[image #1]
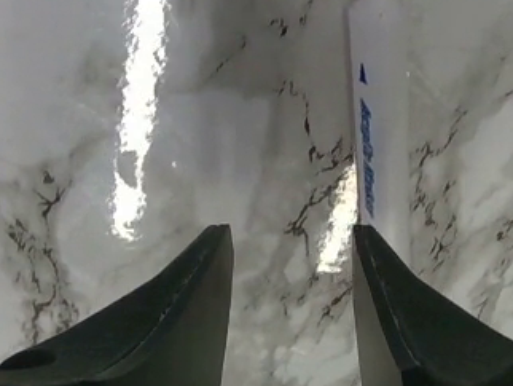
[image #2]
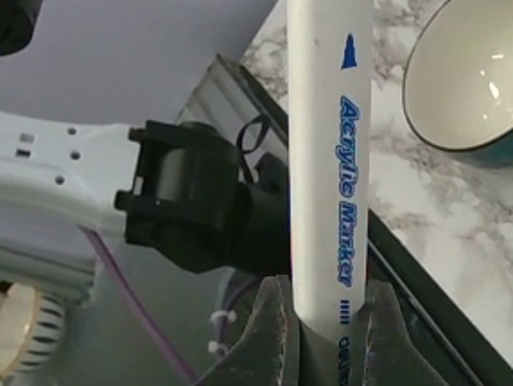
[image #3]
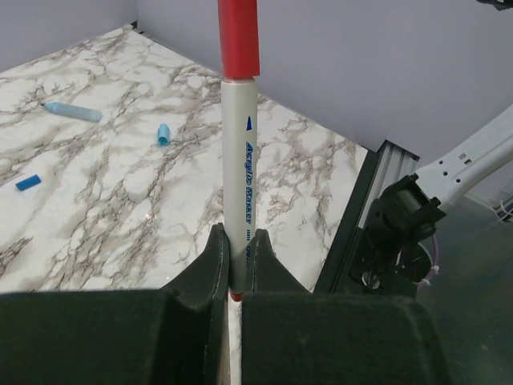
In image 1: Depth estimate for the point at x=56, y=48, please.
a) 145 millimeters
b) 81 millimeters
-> a)
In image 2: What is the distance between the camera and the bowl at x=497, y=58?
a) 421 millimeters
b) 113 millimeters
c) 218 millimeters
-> a)
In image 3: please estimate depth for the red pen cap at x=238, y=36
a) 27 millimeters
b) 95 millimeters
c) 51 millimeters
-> b)
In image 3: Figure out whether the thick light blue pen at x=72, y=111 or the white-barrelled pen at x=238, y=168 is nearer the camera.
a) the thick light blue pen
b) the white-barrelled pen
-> b)
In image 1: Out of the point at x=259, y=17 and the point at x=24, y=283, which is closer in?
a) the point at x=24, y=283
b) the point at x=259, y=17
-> b)
